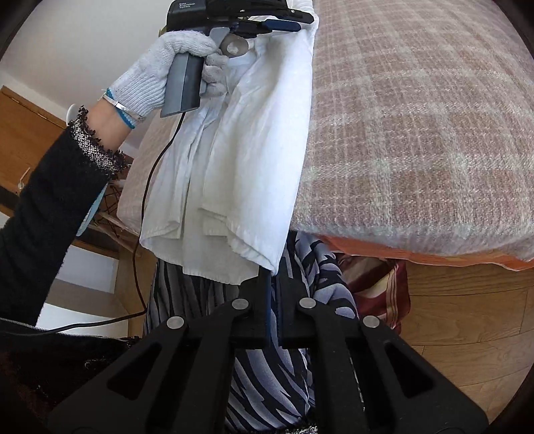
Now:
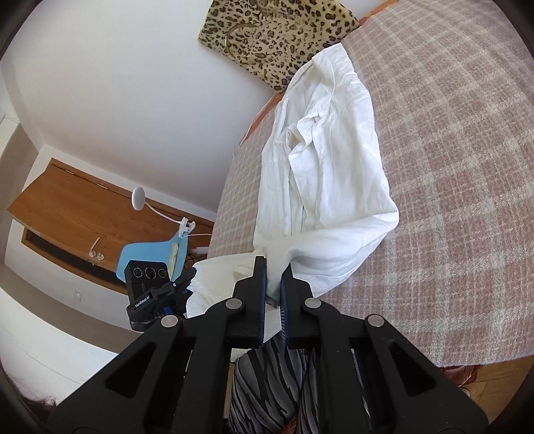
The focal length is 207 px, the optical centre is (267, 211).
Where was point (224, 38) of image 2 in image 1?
out of view
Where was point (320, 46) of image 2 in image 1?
out of view
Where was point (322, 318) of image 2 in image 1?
on the gripper
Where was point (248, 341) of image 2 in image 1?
on the gripper
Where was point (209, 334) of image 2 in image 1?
on the gripper
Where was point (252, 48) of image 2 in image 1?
out of view
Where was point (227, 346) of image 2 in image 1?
on the gripper
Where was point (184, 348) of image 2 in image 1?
on the gripper
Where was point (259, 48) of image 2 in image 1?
out of view
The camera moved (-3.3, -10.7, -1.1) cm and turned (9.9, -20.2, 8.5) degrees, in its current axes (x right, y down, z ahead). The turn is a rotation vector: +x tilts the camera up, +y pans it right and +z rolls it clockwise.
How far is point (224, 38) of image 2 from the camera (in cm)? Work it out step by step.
Same point in image 1: out of view, so can't triangulate
Depth by eye ≈ 46.1 cm
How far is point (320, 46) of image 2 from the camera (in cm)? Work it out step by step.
Same point in image 1: out of view, so can't triangulate
Depth by eye ≈ 40.0 cm
